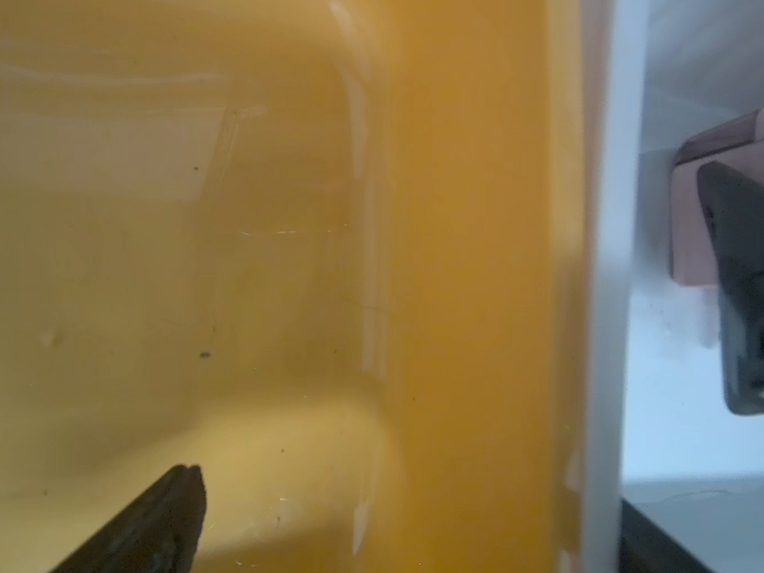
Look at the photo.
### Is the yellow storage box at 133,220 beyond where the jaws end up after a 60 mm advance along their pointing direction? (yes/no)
No.

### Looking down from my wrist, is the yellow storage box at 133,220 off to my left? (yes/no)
Yes.

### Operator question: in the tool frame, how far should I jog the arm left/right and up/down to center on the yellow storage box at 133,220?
69 mm to the left, 50 mm up.

